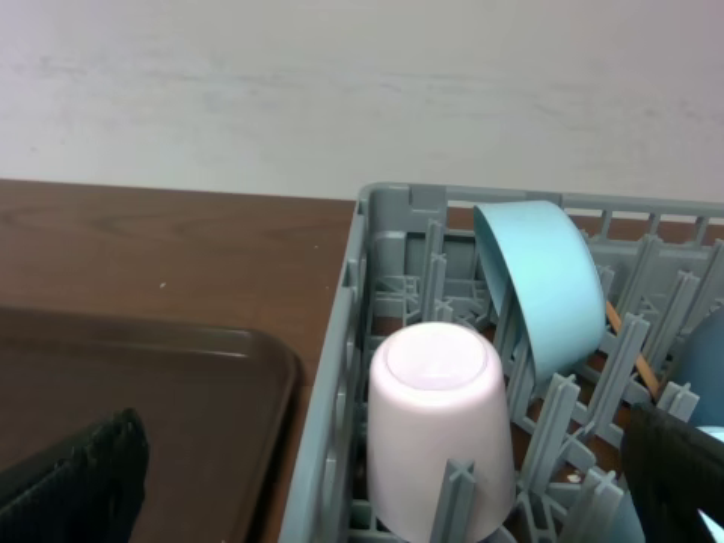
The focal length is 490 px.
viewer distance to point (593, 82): 52.7 centimetres
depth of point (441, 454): 19.6 centimetres
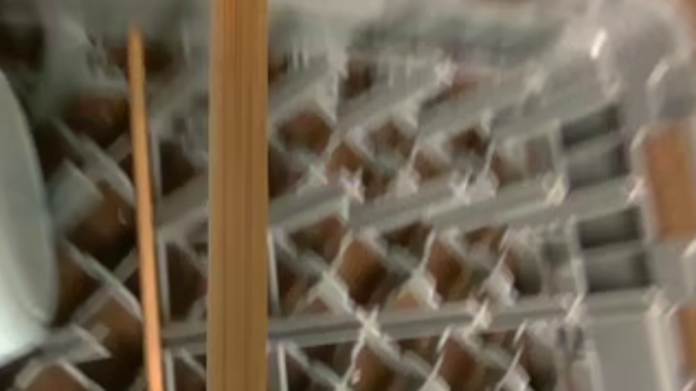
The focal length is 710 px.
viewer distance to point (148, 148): 31.7 centimetres
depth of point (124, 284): 30.3 centimetres
